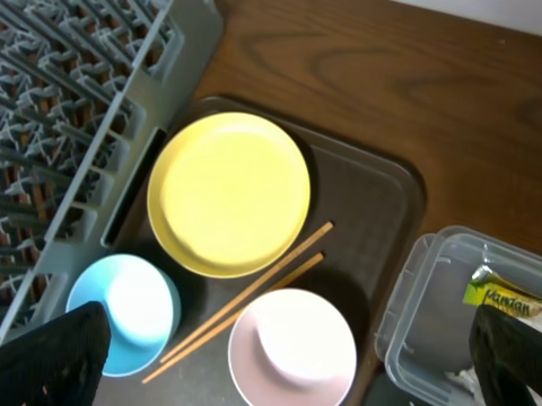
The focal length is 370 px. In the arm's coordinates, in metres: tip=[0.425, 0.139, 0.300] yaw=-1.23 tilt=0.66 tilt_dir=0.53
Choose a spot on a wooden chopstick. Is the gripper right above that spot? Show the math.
Wooden chopstick: pixel (289, 280)
Going straight down, the gripper lands at: (328, 294)
Gap right in the picture ≈ -0.041 m
Gap up in the picture ≈ 0.015 m
Picture right, in the arm's axes = (cos(yaw), sin(yaw)) = (cos(-1.23), sin(-1.23)) = (0.334, -0.942)
Picture up, in the arm's axes = (-sin(yaw), cos(yaw)) = (0.942, 0.334)
Move = gap right × picture right + gap up × picture up = -0.041 × (0.334, -0.942) + 0.015 × (0.942, 0.334) = (0.000, 0.044) m
Goal = tip + move = (0.425, 0.139) + (0.000, 0.044) = (0.425, 0.183) m
Distance to move = √(0.000² + 0.044²) = 0.044 m
Lined up (within 0.02 m)? 0.044 ≥ 0.02, so no
